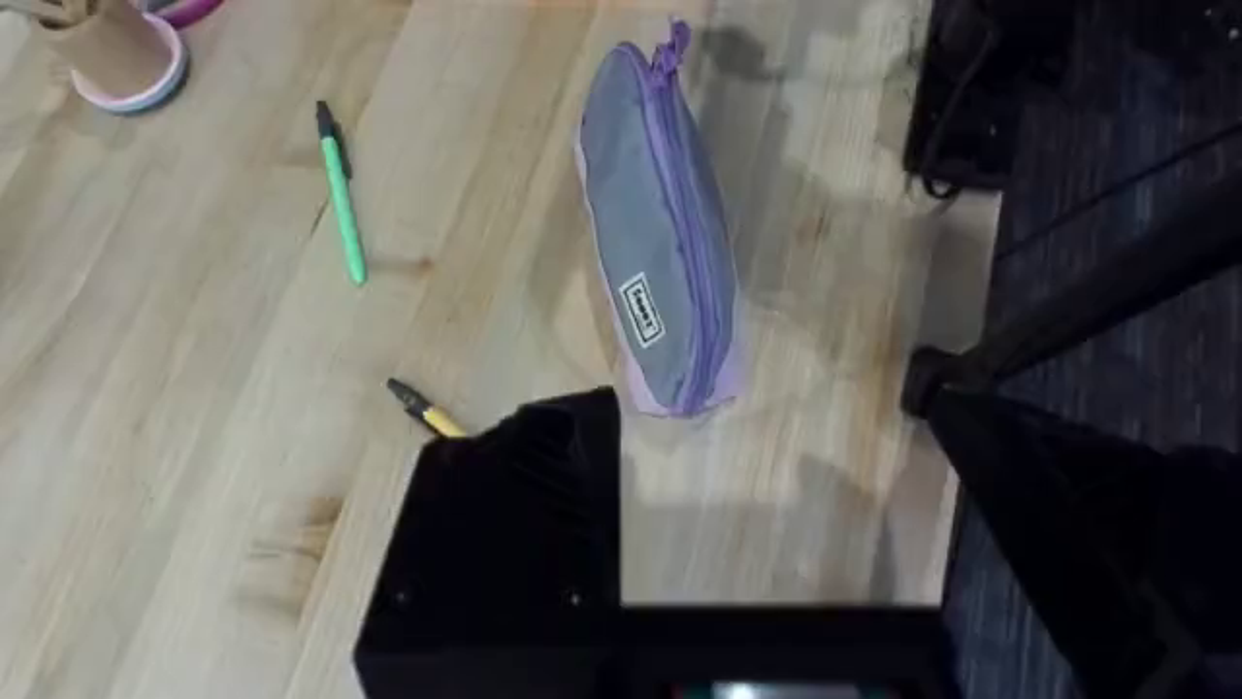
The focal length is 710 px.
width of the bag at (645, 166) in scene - 3.1 inches.
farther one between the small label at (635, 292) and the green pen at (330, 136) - The green pen.
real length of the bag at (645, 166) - 8.7 inches.
